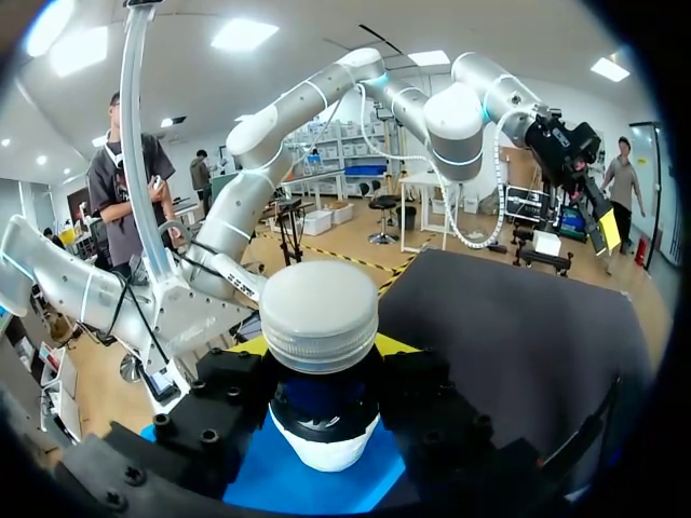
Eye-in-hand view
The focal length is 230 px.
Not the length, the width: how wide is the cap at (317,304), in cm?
4.0 cm

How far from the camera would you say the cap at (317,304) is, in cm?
7.5 cm

